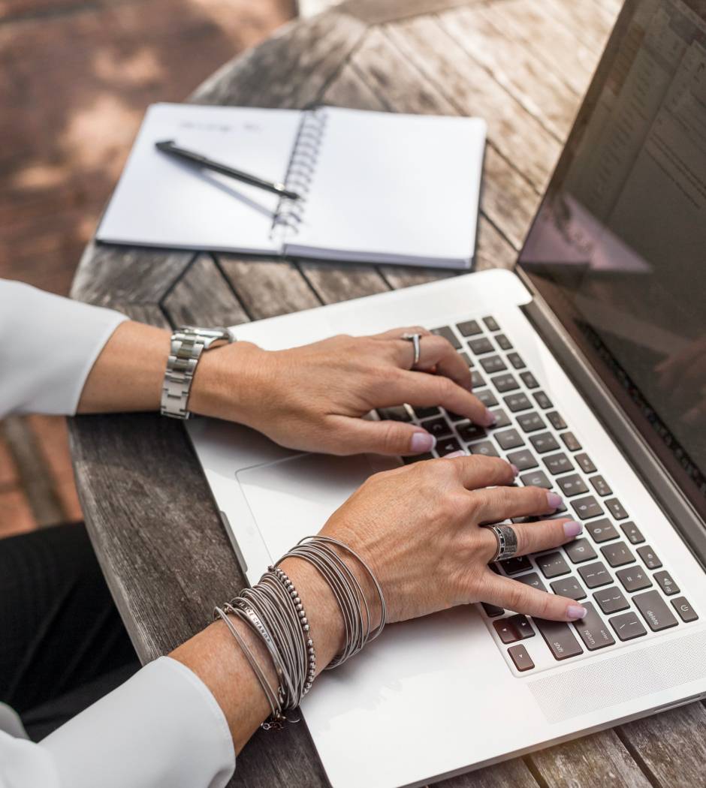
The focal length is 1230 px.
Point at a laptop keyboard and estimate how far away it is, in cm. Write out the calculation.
Pixel: (586, 499)
Endpoints: (457, 326), (621, 644)
Apparent size = √((621 − 457)² + (644 − 326)²) = 358 px
Actual size ≈ 23.1 cm
Distance from the camera = focal length × actual size ÷ apparent size = 1230 × 23.1 ÷ 358 = 79.4 cm
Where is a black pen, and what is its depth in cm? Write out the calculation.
Pixel: (224, 169)
Endpoints: (155, 142), (298, 198)
Apparent size = √((298 − 155)² + (198 − 142)²) = 154 px
Actual size ≈ 12.2 cm
Distance from the camera = focal length × actual size ÷ apparent size = 1230 × 12.2 ÷ 154 = 97.4 cm
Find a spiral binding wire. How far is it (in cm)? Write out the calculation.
Pixel: (300, 172)
Endpoints: (281, 238), (320, 107)
Apparent size = √((320 − 281)² + (238 − 107)²) = 137 px
Actual size ≈ 11.1 cm
Distance from the camera = focal length × actual size ÷ apparent size = 1230 × 11.1 ÷ 137 = 99.7 cm
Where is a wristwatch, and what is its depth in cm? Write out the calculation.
Pixel: (186, 365)
Endpoints: (164, 415), (203, 329)
Apparent size = √((203 − 164)² + (415 − 329)²) = 94 px
Actual size ≈ 6.6 cm
Distance from the camera = focal length × actual size ÷ apparent size = 1230 × 6.6 ÷ 94 = 86.4 cm
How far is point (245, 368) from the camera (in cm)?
84.1
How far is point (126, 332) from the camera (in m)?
0.86
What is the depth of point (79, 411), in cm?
85.0
